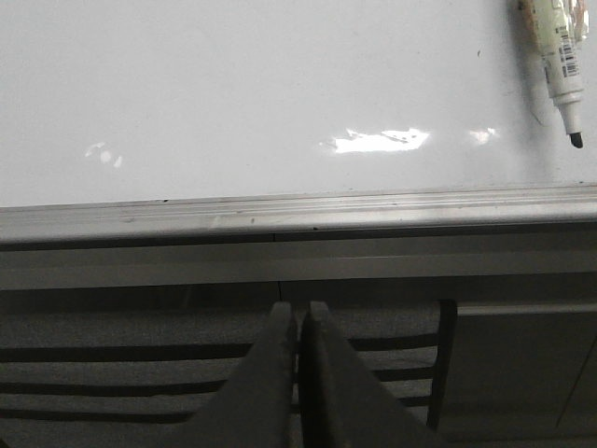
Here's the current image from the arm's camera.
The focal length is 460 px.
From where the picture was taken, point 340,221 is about 9.8 inches away.
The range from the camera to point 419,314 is 13.3 inches.
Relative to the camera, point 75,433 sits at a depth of 17.2 inches.
